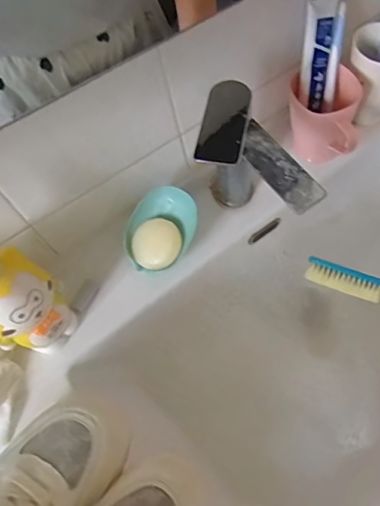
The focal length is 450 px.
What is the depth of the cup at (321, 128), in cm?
59.9
